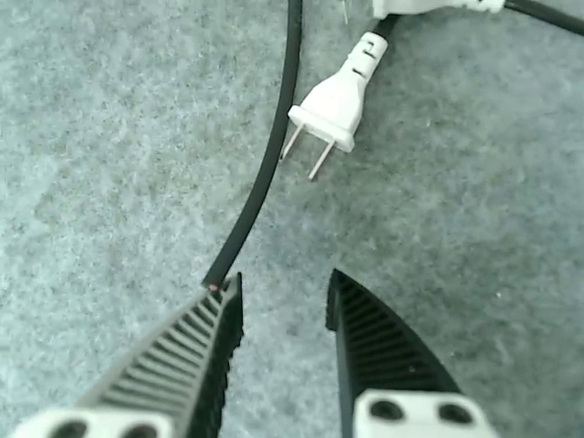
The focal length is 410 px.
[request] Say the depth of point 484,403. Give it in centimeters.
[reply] 13.4
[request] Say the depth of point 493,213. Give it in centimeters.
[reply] 13.7
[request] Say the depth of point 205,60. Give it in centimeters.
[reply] 16.2
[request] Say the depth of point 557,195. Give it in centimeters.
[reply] 13.3
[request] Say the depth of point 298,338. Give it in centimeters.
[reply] 14.9
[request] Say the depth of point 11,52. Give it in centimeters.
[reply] 18.3
